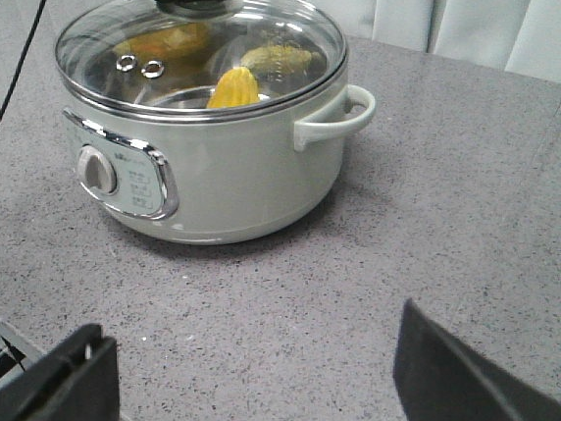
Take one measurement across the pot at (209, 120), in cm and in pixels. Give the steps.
Actual size ~ 22.3 cm
Edges: (68, 121), (369, 121)
Size in pixels = 369 - 68 = 301 px
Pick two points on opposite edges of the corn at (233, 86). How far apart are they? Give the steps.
Actual size ~ 4.1 cm
Edges: (215, 89), (257, 83)
Size in pixels = sqrt((257 - 215)**2 + (89 - 83)**2) = 42 px
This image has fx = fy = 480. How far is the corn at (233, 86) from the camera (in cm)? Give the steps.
Distance from the camera = focal length * actual size / size in pixels = 480 * 4.1 / 42 = 46.9 cm
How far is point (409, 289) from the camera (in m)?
0.381
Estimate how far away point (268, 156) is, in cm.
34.9
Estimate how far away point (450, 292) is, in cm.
37.8
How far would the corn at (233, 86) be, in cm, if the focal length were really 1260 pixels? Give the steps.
Distance from the camera = focal length * actual size / size in pixels = 1260 * 4.1 / 42 = 123.0 cm
